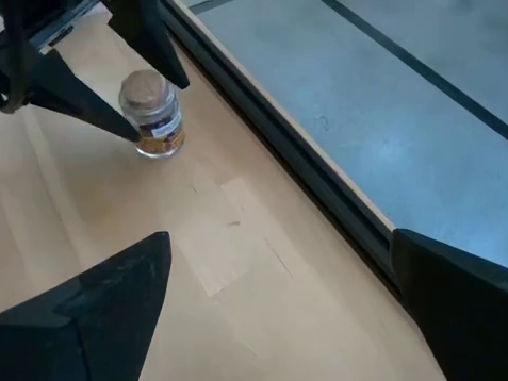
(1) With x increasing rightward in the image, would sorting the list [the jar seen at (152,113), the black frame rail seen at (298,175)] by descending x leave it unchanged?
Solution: no
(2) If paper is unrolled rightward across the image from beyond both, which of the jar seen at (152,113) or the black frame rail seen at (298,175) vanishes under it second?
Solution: the black frame rail
